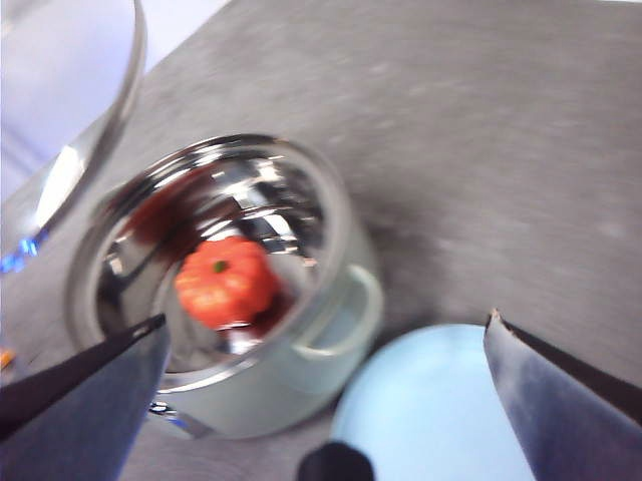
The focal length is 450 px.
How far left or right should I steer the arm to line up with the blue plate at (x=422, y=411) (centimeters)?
right by 7.4 centimeters
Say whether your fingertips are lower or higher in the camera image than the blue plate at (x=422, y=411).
higher
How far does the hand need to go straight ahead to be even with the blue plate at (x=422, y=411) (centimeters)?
17.0 centimeters
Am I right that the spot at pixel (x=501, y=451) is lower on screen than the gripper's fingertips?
yes
